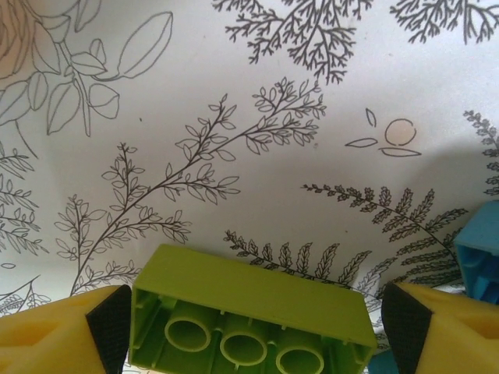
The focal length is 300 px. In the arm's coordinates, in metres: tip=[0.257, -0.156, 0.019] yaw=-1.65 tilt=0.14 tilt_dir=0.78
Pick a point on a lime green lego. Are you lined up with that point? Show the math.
Lime green lego: at (249, 300)
Where the gripper would land: (257, 298)
Error right in the picture ~ -0.002 m
Error up in the picture ~ 0.008 m
Picture right, in the arm's axes = (cos(yaw), sin(yaw)) = (cos(-1.65), sin(-1.65)) = (-0.079, -0.997)
Picture up, in the arm's axes = (-sin(yaw), cos(yaw)) = (0.997, -0.079)
Move = error right * picture right + error up * picture up = -0.002 * (-0.079, -0.997) + 0.008 * (0.997, -0.079) = (0.008, 0.001) m
New position = tip + move = (0.257, -0.156) + (0.008, 0.001) = (0.265, -0.155) m
Length of the move = sqrt(0.008**2 + 0.001**2) = 0.008 m
Lined up (within 0.02 m)? 0.008 < 0.02, so yes
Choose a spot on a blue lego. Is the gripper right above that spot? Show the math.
Blue lego: at (479, 254)
Where the gripper would land: (257, 298)
Error right in the picture ~ 0.055 m
Error up in the picture ~ 0.022 m
Picture right, in the arm's axes = (cos(yaw), sin(yaw)) = (cos(-1.65), sin(-1.65)) = (-0.079, -0.997)
Picture up, in the arm's axes = (-sin(yaw), cos(yaw)) = (0.997, -0.079)
Move = error right * picture right + error up * picture up = 0.055 * (-0.079, -0.997) + 0.022 * (0.997, -0.079) = (0.018, -0.057) m
New position = tip + move = (0.257, -0.156) + (0.018, -0.057) = (0.275, -0.213) m
Length of the move = sqrt(0.018**2 + (-0.057)**2) = 0.060 m
Lined up (within 0.02 m)? 0.060 >= 0.02, so no
